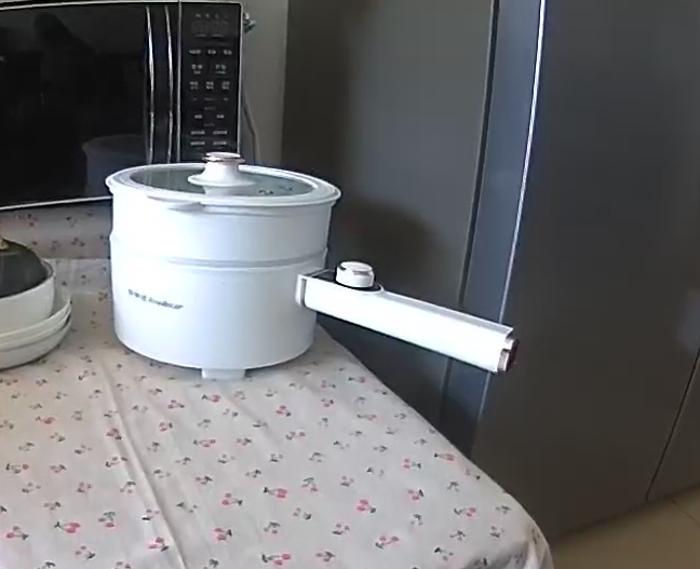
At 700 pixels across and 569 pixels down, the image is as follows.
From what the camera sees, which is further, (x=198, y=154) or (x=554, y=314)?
(x=198, y=154)

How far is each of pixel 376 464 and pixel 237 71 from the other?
496 mm

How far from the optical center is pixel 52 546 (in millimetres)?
364

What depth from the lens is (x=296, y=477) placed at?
485 millimetres

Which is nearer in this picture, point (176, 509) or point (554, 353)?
point (176, 509)

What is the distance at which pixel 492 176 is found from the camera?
656 millimetres

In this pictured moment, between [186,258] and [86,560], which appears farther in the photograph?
[186,258]

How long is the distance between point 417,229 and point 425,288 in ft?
0.230

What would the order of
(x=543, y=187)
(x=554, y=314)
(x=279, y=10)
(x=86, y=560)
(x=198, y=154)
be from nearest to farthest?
1. (x=86, y=560)
2. (x=543, y=187)
3. (x=554, y=314)
4. (x=198, y=154)
5. (x=279, y=10)

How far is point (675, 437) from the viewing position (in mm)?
926

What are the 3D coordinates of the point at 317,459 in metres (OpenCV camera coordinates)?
(-0.025, 0.137, 0.512)

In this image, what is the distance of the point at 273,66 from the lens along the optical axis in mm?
1097

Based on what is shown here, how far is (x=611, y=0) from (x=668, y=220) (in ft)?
0.902

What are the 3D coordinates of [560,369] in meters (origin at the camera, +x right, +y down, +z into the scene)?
(0.239, 0.088, 0.725)

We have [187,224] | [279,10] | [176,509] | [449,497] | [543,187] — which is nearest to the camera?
[176,509]

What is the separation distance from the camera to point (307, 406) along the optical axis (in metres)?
0.596

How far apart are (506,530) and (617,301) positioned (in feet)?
1.253

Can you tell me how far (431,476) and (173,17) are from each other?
56.8 cm

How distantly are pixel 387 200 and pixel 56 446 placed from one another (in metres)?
0.509

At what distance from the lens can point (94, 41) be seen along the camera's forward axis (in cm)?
68.5

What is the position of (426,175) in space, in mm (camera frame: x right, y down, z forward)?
(89, -126, 756)

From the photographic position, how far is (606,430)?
2.674 ft

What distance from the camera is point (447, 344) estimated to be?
0.571 metres
